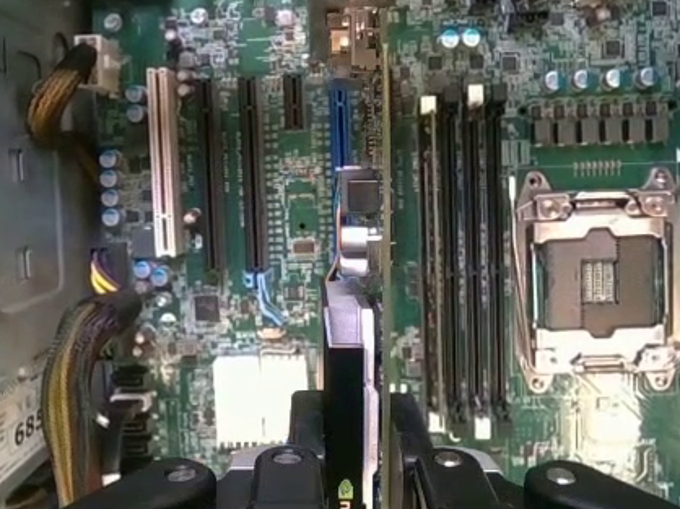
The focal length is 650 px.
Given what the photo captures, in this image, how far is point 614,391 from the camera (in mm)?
307

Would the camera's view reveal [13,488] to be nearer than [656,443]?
Yes

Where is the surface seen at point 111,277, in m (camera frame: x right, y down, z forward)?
(-0.098, 0.010, 0.272)

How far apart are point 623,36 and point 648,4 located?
1.8 centimetres

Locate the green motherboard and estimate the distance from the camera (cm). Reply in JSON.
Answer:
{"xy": [601, 46], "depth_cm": 28.7}

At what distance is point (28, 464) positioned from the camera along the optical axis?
252 mm

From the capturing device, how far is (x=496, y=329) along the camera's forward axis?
0.303 metres

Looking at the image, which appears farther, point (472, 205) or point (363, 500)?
point (472, 205)

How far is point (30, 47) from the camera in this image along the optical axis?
0.817 ft

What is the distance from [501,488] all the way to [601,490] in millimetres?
17

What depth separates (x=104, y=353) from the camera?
28.2cm

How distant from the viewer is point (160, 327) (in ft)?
1.007

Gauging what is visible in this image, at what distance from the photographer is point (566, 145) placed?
28.7 cm

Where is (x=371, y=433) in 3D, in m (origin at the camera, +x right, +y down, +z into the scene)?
(0.007, 0.041, 0.150)

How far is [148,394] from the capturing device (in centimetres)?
31.0

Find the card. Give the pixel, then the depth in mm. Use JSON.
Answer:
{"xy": [352, 356], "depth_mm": 144}

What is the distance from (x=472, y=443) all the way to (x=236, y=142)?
0.178m

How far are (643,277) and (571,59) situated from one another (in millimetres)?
104

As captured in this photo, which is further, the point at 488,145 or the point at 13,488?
the point at 488,145
